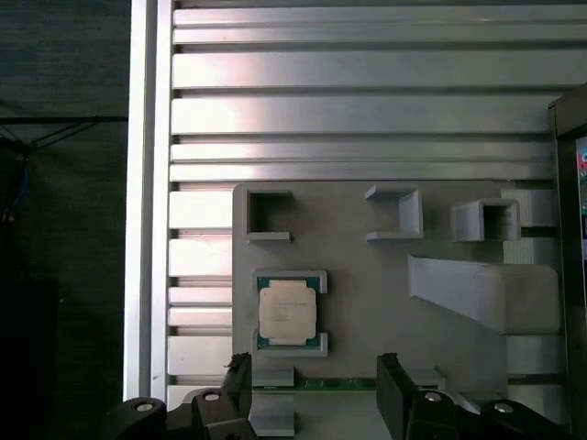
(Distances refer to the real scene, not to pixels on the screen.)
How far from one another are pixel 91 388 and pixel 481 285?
127.9cm

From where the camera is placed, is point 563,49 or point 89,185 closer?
point 563,49

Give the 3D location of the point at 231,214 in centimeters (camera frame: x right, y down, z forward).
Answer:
(-5.0, -0.8, 30.2)

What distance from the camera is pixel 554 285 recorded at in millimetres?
151

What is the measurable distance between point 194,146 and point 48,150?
3.717ft

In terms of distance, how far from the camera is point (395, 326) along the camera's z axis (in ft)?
0.945

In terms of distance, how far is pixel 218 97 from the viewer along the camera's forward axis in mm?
309

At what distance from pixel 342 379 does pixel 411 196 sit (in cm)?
15.0

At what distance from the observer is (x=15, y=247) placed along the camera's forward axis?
1.136 meters

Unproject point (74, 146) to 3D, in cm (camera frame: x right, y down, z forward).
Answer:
(-70.4, -25.2, 117.2)

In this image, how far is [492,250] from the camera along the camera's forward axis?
292mm

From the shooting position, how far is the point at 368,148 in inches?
11.95

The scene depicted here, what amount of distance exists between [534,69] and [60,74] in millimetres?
1373

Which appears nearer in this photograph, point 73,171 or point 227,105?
point 227,105

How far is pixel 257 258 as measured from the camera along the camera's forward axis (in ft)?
0.961

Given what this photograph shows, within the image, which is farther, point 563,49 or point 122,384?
point 122,384

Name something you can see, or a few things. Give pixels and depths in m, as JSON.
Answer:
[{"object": "cpu", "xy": [286, 311], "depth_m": 0.275}, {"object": "grey fixture plate", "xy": [366, 283], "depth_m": 0.290}, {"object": "slanted block", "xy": [481, 292], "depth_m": 0.163}]

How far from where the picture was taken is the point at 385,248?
0.292 m
